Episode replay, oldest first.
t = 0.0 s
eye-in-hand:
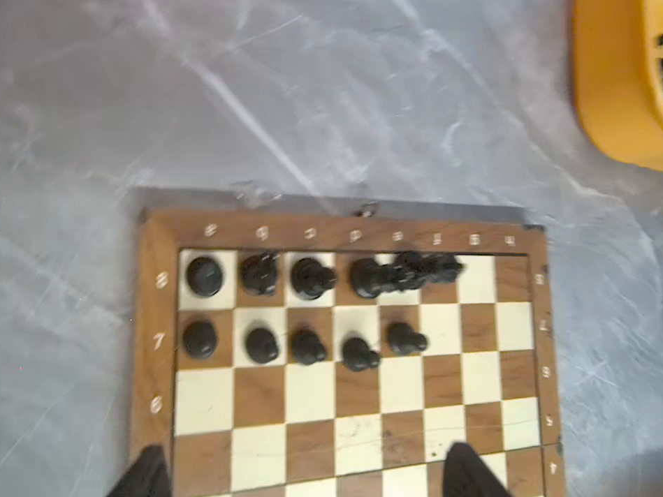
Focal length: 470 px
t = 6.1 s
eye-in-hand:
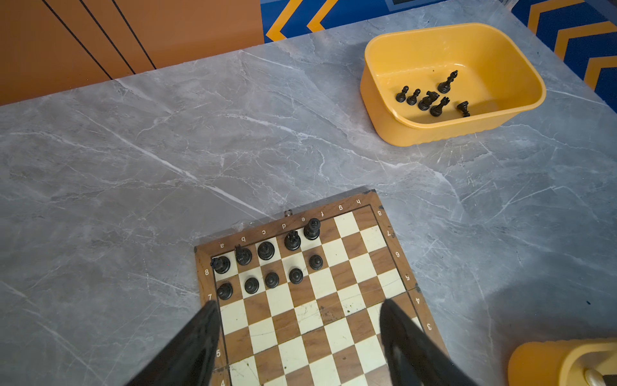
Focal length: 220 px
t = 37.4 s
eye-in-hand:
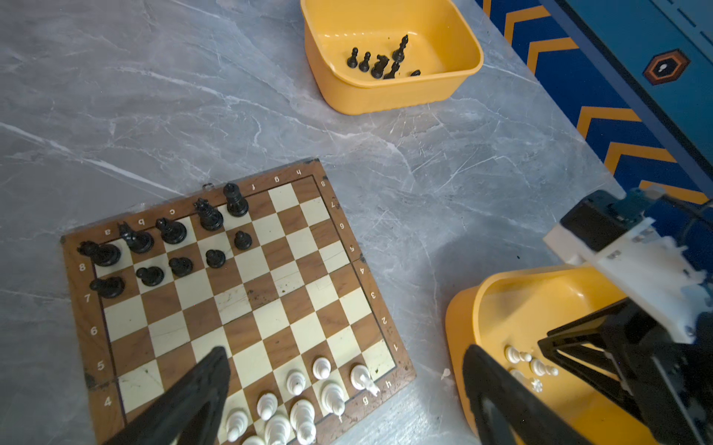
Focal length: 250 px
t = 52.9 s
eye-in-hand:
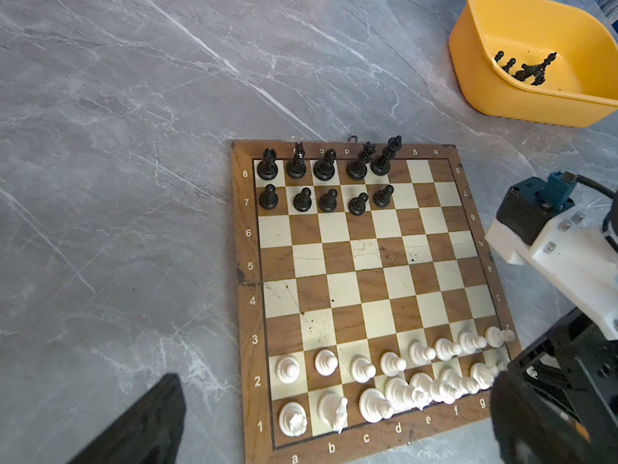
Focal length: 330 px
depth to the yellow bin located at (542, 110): 37 centimeters
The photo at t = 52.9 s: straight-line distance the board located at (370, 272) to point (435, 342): 8 centimeters
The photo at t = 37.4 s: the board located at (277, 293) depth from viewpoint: 24 centimeters
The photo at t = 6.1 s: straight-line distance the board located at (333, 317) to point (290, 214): 12 centimeters
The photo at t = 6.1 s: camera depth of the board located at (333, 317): 24 centimeters
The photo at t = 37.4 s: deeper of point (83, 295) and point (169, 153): Point (169, 153)
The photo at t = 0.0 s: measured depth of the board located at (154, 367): 21 centimeters
